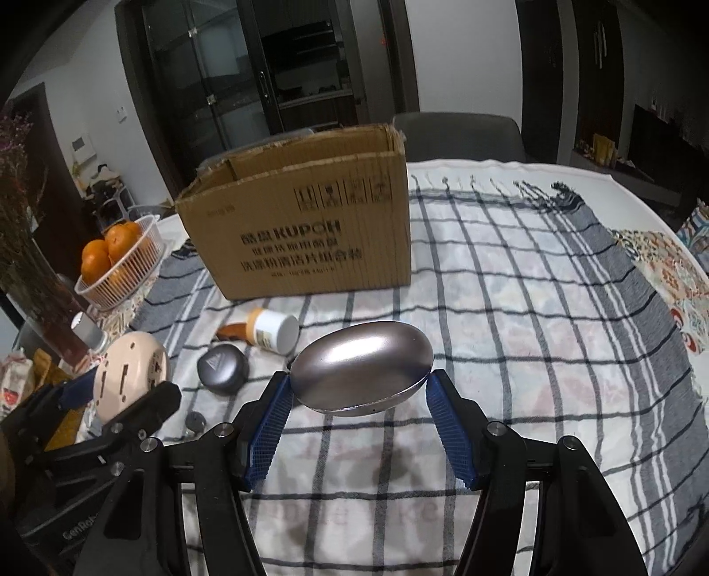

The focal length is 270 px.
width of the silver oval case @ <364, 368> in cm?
4 centimetres

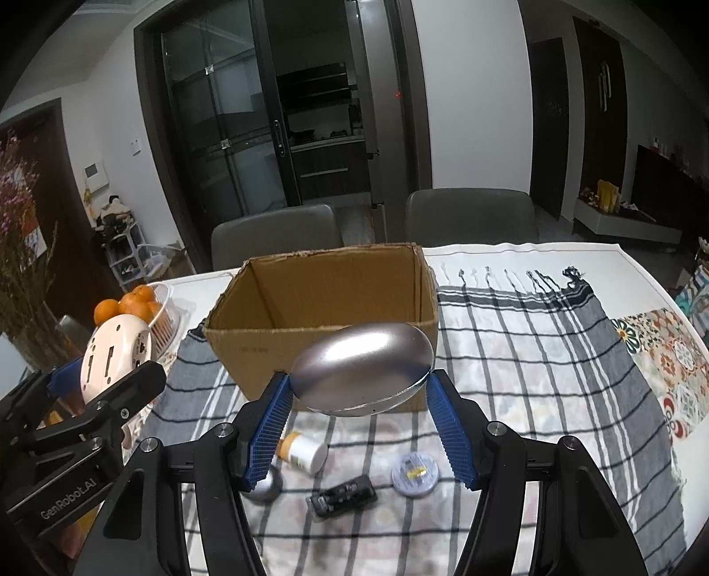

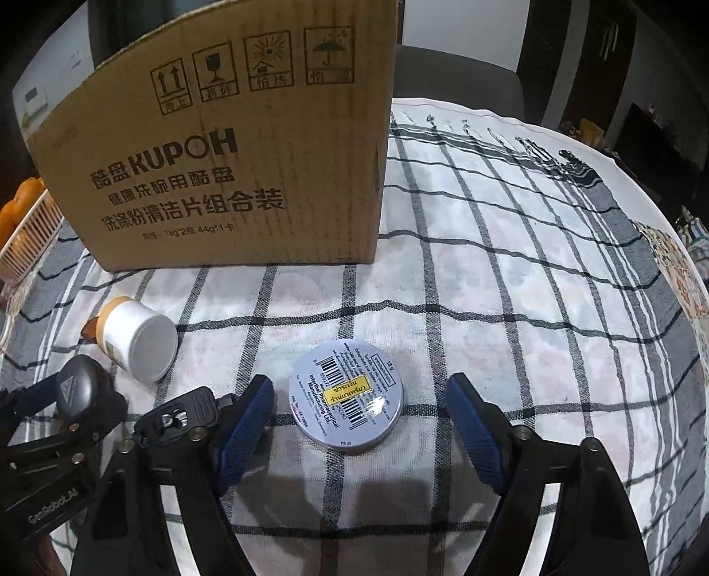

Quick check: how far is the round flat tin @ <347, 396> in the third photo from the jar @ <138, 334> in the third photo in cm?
11 centimetres

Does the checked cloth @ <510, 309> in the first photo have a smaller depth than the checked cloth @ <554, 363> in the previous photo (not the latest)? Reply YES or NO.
YES

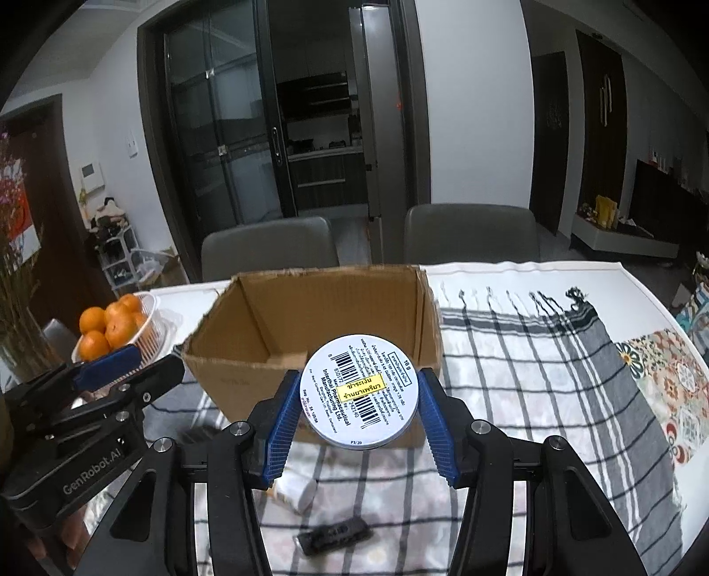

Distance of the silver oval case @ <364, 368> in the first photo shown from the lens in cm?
10 centimetres

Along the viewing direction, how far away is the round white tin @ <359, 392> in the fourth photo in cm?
10 centimetres

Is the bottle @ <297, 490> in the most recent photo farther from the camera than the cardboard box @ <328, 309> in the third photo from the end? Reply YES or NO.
NO

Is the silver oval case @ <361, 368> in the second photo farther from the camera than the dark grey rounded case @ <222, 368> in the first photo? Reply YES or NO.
NO

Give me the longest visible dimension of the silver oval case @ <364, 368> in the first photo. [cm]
6 centimetres

